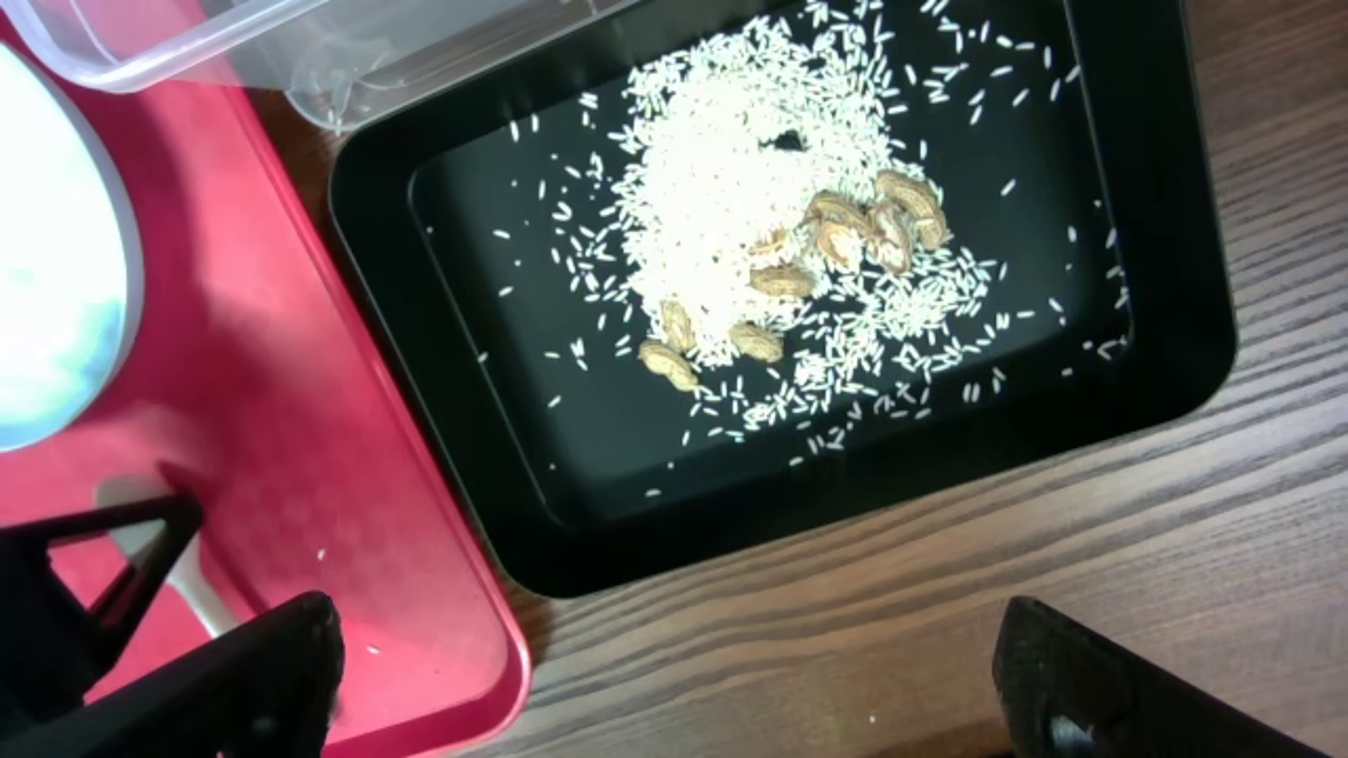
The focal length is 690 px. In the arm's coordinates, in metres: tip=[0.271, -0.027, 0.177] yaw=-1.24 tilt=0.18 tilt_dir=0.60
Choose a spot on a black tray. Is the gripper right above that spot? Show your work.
Black tray: pixel (554, 470)
Spot straight below the gripper: (692, 350)
Offset right in the image ≈ -0.058 m
Offset up in the image ≈ -0.054 m
Image right, in the arm's axes = (cos(yaw), sin(yaw)) = (cos(-1.24), sin(-1.24)) = (0.325, -0.946)
Image up, in the arm's axes = (-sin(yaw), cos(yaw)) = (0.946, 0.325)
Move = offset right · image right + offset up · image up = -0.058 · (0.325, -0.946) + (-0.054) · (0.946, 0.325) = (-0.070, 0.037) m
Target = tip + move = (0.271, -0.027) + (-0.070, 0.037) = (0.201, 0.010) m
Length of the move = √((-0.070)² + 0.037²) = 0.079 m
Lined up (within 0.02 m)? 0.079 ≥ 0.02, so no
